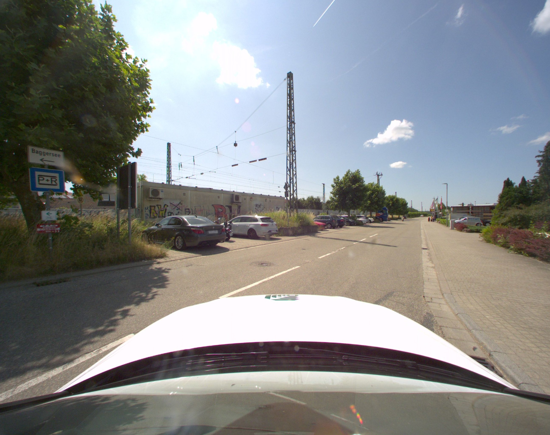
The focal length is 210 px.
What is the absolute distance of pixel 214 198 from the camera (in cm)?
1718

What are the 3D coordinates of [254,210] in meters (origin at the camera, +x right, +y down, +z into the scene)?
(-2.51, -0.55, 20.93)

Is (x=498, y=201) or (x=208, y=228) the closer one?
(x=208, y=228)

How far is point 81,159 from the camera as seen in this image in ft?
20.1

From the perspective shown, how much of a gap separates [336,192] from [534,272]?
90.9ft

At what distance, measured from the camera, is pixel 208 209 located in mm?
16749

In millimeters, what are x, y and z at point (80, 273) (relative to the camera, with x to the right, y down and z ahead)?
(-4996, 1427, 5181)

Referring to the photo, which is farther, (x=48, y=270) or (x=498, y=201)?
(x=498, y=201)

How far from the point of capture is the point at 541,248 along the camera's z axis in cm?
697

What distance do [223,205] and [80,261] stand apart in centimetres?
1261

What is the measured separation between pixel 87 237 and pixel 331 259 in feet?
27.7

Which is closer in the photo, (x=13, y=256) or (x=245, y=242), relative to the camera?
(x=13, y=256)

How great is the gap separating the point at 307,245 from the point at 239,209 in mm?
10246

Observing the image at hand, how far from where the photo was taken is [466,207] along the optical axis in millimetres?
76113

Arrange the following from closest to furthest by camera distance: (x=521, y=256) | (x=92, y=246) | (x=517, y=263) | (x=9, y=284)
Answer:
(x=9, y=284), (x=92, y=246), (x=517, y=263), (x=521, y=256)

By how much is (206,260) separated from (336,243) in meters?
7.15

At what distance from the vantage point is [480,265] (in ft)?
20.9

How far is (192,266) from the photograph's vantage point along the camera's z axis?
20.4 feet

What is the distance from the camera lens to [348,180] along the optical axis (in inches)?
1245

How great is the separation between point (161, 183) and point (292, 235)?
963 centimetres

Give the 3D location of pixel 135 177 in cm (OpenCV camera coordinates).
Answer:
(-482, -129, 690)

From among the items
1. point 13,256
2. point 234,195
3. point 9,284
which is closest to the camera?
point 9,284

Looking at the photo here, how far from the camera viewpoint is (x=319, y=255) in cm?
802
